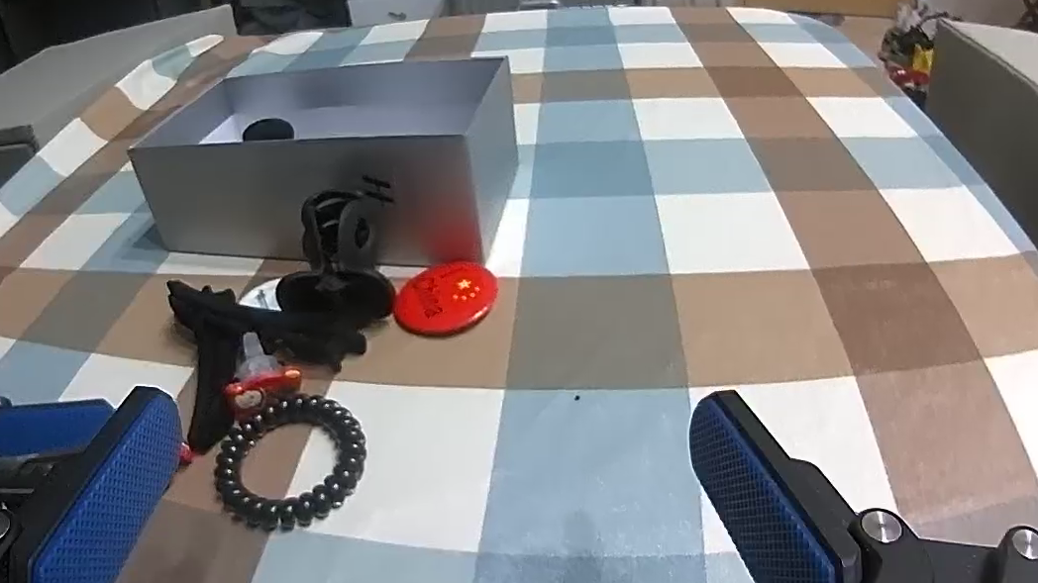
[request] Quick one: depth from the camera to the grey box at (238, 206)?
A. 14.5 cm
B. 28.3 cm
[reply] B. 28.3 cm
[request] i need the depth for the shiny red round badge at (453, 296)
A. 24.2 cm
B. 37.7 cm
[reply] A. 24.2 cm
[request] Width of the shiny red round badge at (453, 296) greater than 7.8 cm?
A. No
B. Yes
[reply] A. No
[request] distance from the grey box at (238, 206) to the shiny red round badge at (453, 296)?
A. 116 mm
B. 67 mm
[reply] A. 116 mm
